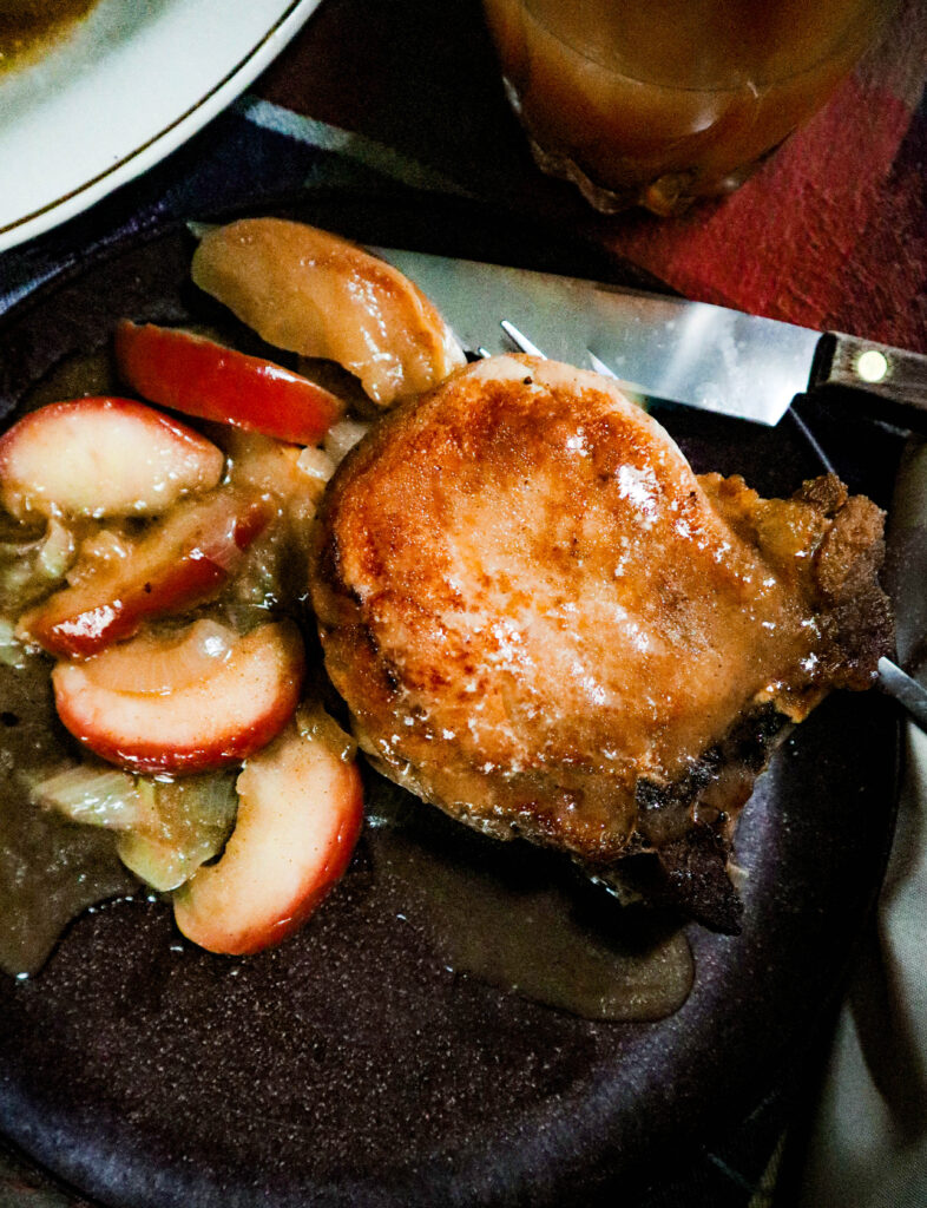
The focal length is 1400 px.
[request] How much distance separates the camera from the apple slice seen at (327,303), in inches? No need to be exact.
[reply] 14 inches
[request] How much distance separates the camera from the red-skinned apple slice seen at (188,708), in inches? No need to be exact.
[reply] 14 inches
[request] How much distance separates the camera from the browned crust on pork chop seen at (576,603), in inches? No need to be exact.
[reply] 13 inches
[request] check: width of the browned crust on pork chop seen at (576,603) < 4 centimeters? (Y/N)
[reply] N
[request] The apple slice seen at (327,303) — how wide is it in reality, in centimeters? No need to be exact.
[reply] 3 centimeters
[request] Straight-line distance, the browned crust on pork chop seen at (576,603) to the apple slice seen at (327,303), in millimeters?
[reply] 105 millimeters
